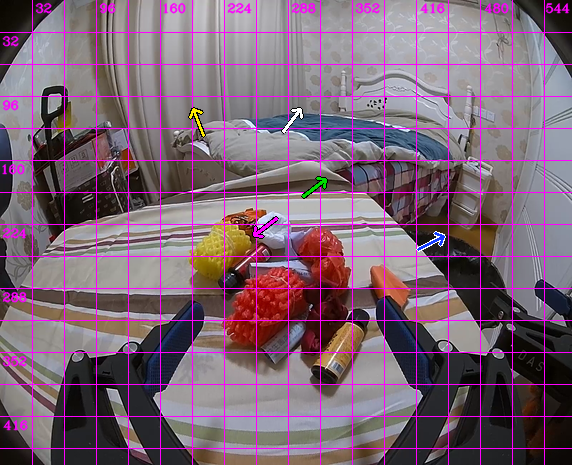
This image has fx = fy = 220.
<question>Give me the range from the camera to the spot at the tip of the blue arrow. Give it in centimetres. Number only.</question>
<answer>42.4</answer>
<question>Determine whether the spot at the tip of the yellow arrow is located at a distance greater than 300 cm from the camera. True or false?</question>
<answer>false</answer>
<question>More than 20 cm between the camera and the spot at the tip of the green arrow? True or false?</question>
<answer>true</answer>
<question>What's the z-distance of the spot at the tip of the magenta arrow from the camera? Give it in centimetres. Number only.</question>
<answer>26.3</answer>
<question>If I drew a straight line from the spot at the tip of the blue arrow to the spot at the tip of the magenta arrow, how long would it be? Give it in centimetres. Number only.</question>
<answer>44.0</answer>
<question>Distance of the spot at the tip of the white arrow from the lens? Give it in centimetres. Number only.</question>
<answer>226.1</answer>
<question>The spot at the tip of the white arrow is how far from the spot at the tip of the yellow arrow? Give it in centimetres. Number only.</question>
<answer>127.1</answer>
